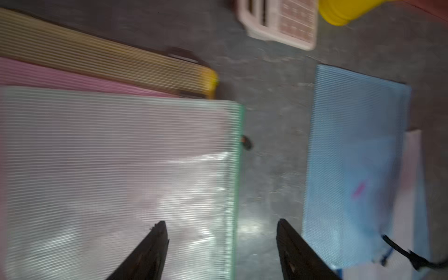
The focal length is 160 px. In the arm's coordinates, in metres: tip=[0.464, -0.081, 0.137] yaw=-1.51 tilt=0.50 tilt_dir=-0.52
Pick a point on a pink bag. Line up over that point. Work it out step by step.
Pink bag: pixel (60, 77)
Going straight down, the gripper lands at: (197, 175)
Error right in the image ~ -0.139 m
Error up in the image ~ 0.106 m
Image right, in the arm's axes = (cos(yaw), sin(yaw)) = (cos(-1.51), sin(-1.51)) = (0.061, -0.998)
Image up, in the arm's axes = (-sin(yaw), cos(yaw)) = (0.998, 0.061)
Move = error right * image right + error up * image up = -0.139 * (0.061, -0.998) + 0.106 * (0.998, 0.061) = (0.097, 0.145) m
Target = tip + move = (0.464, -0.081) + (0.097, 0.145) = (0.561, 0.064) m
Length of the move = sqrt(0.097**2 + 0.145**2) = 0.174 m
Lined up already (within 0.02 m)? 0.174 >= 0.02, so no
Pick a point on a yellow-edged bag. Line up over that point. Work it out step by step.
Yellow-edged bag: pixel (97, 53)
Going straight down, the gripper lands at: (197, 175)
Error right in the image ~ -0.106 m
Error up in the image ~ 0.133 m
Image right, in the arm's axes = (cos(yaw), sin(yaw)) = (cos(-1.51), sin(-1.51)) = (0.061, -0.998)
Image up, in the arm's axes = (-sin(yaw), cos(yaw)) = (0.998, 0.061)
Move = error right * image right + error up * image up = -0.106 * (0.061, -0.998) + 0.133 * (0.998, 0.061) = (0.126, 0.114) m
Target = tip + move = (0.464, -0.081) + (0.126, 0.114) = (0.590, 0.033) m
Length of the move = sqrt(0.126**2 + 0.114**2) = 0.170 m
Lined up already (within 0.02 m)? 0.170 >= 0.02, so no
